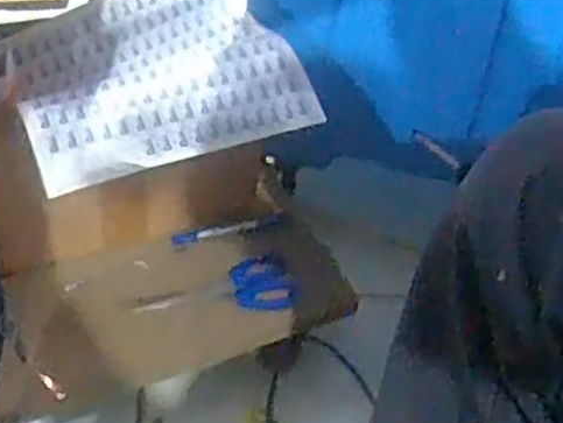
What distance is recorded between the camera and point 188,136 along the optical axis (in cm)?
66.6

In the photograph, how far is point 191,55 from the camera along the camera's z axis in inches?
29.36

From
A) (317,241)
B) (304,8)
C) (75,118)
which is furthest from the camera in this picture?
(317,241)

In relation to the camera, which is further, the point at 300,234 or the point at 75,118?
the point at 300,234

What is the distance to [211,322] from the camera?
75.3 centimetres

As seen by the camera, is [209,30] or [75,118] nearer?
[75,118]

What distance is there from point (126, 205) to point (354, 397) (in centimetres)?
29.3

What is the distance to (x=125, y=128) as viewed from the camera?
0.648 m

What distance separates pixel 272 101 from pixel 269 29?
0.101 metres

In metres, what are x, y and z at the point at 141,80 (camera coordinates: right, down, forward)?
(-0.125, -0.117, 0.682)

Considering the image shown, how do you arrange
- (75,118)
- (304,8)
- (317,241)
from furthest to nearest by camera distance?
(317,241)
(304,8)
(75,118)

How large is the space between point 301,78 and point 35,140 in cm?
24.8

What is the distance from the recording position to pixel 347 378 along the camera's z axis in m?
0.793

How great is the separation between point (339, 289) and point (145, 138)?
0.872ft

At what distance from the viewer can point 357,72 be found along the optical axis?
0.792 m

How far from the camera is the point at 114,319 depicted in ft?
2.407

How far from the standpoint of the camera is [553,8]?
71.0 cm

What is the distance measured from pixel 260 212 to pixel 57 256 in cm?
21.4

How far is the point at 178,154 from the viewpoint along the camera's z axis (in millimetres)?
657

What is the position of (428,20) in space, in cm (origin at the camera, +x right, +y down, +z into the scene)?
(14.4, -18.7, 74.8)

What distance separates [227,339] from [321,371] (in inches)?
4.20

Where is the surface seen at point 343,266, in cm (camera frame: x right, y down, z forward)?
(6.3, 5.4, 82.2)

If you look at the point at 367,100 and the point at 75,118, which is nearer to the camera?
the point at 75,118
